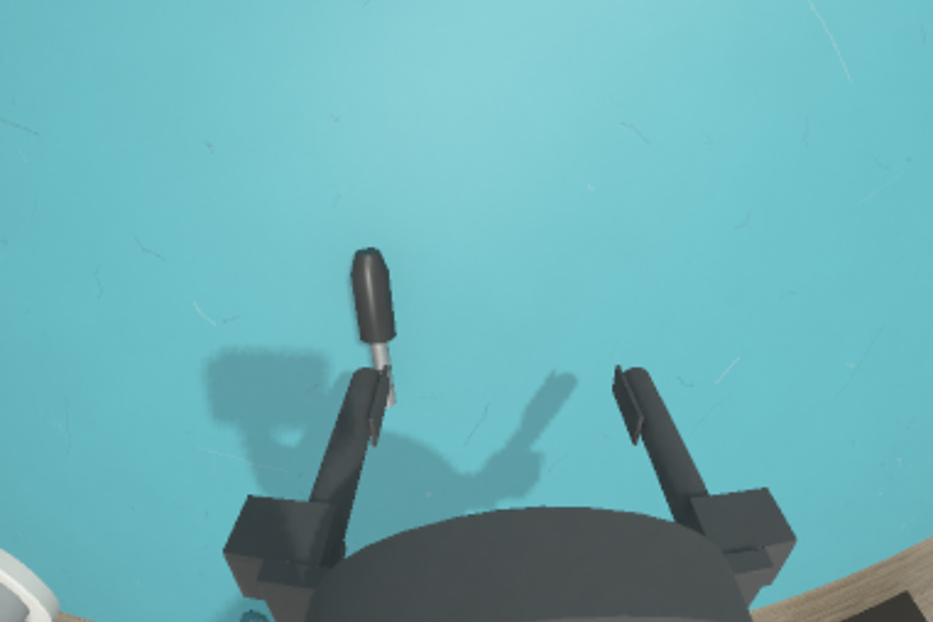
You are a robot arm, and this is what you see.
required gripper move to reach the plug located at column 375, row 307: Left: 1.6 inches, up: 0.6 inches, forward: 0.8 inches
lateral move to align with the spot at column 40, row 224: Left: 7.4 inches
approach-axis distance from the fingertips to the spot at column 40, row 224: 1.1 inches
